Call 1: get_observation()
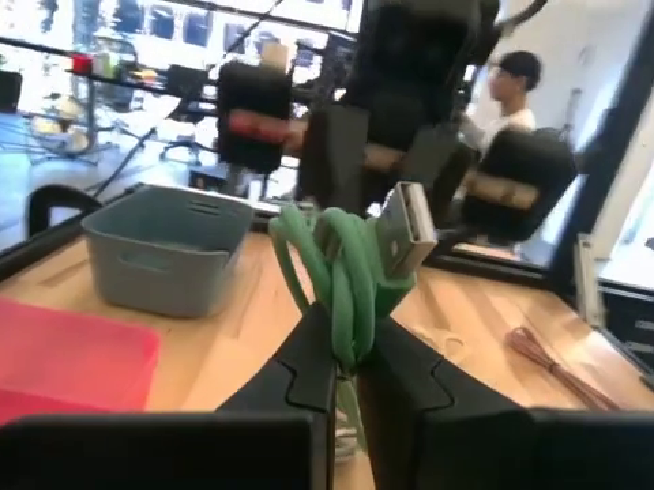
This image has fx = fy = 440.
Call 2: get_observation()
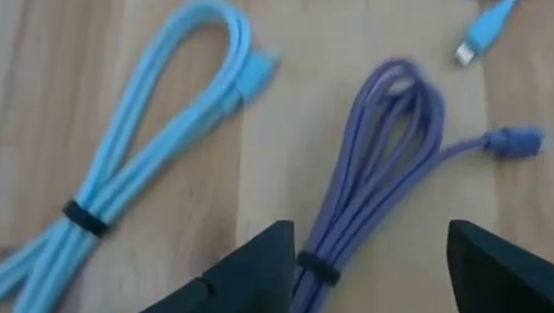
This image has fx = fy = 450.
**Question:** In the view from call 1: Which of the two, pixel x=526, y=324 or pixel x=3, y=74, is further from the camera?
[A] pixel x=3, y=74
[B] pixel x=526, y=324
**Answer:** A

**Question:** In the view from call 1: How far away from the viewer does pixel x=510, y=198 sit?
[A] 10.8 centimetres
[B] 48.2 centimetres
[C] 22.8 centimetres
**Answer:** C

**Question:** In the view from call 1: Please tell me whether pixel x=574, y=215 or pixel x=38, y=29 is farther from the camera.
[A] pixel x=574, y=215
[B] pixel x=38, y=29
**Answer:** B

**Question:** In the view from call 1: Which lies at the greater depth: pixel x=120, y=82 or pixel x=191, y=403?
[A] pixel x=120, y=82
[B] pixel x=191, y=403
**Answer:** A

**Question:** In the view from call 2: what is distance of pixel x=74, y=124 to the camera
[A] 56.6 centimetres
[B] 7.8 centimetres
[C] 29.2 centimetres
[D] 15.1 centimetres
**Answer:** D

